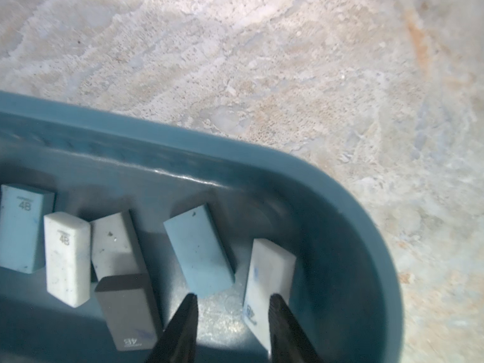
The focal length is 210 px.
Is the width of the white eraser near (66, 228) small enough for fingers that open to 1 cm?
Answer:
No.
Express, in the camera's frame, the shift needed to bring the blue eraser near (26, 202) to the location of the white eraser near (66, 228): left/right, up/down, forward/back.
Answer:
3.1 cm right / 1.1 cm down / 1.1 cm back.
